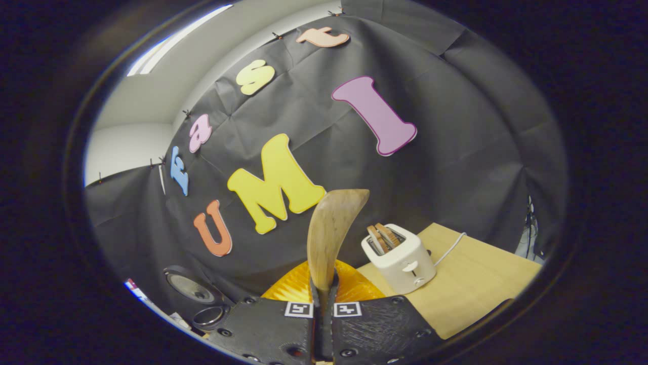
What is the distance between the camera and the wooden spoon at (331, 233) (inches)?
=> 3.6 inches.
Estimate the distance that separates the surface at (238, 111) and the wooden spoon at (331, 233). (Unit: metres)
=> 0.805 metres.
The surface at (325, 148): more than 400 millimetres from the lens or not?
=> Yep.
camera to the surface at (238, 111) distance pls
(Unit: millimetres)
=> 604 millimetres.
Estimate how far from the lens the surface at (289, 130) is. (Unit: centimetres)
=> 54.7 centimetres.
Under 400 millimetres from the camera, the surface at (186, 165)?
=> Nope.
